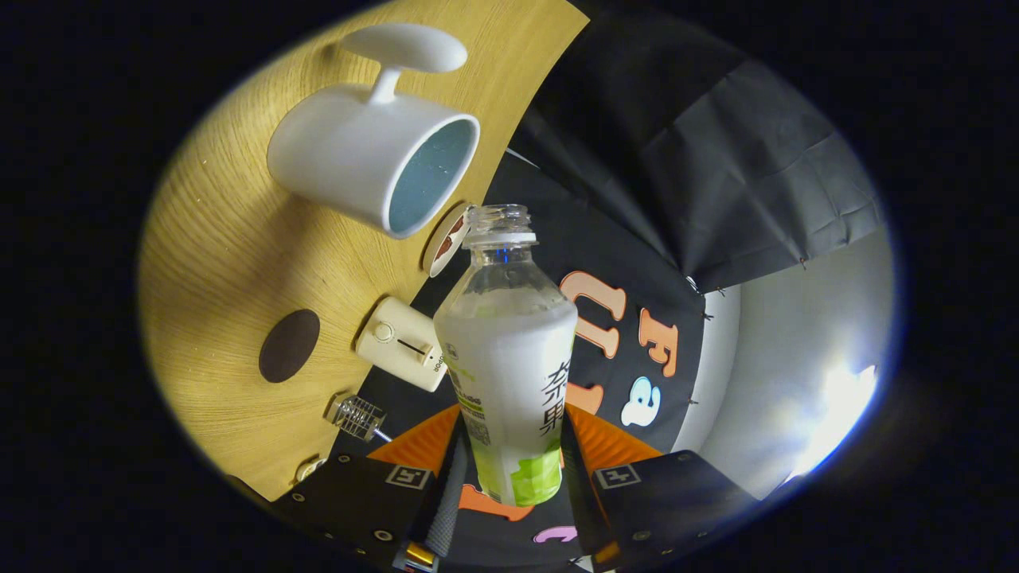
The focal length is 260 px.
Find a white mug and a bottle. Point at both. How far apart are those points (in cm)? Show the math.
White mug: at (372, 148), depth ≈ 7.2 cm
Bottle: at (507, 313), depth ≈ 8.6 cm
Offset in the image plane ≈ 8.7 cm
Depth offset = 8.6 − 7.2 = 1.4 cm
Total distance = √(offset in the image plane² + depth offset²) = √(8.7² + 1.4²) = 8.8 cm
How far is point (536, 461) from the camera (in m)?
0.106
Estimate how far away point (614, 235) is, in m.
1.104
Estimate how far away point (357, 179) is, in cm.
7.9
